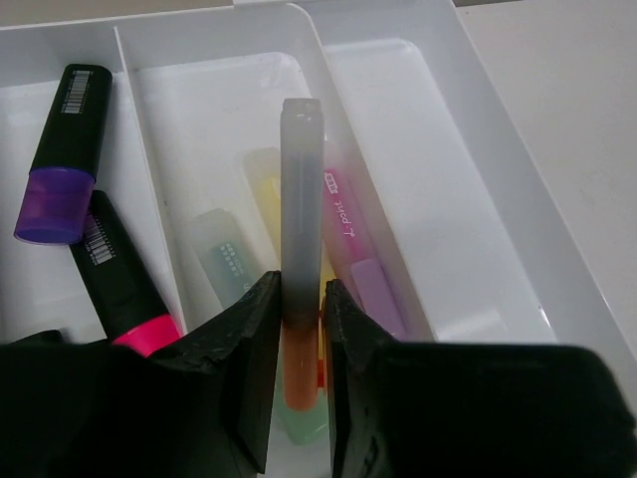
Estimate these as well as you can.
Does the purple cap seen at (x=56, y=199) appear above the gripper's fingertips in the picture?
yes
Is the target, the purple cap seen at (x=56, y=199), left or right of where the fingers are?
left
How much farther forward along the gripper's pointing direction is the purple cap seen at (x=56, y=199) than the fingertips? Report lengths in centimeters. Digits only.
3.9
